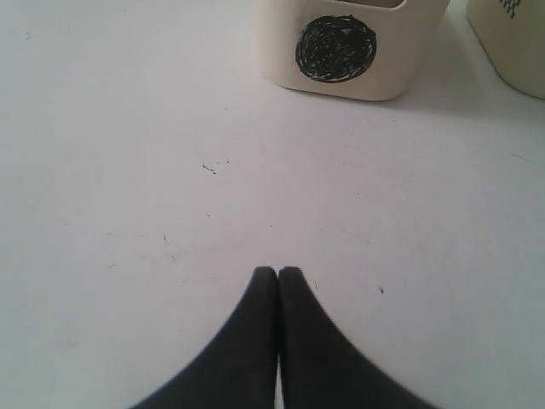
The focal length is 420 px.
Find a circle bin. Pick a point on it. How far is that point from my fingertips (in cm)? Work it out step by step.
Where the fingertips would meet: pixel (276, 297), depth ≈ 12.0 cm
Circle bin: pixel (400, 51), depth ≈ 35.5 cm
Forward = object depth - fingertip depth = 35.5 - 12.0 = 23.5 cm
Right of the fingertips ≈ 10.7 cm
Down from the fingertips ≈ -14.5 cm
Distance = √(forward² + right² + down²) = √(23.5² + 10.7² + (-14.5)²) = 29.6 cm
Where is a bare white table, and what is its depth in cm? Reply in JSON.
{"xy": [129, 188], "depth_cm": 28.8}
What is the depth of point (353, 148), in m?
0.351
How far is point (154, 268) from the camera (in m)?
0.246
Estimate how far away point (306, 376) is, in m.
0.067
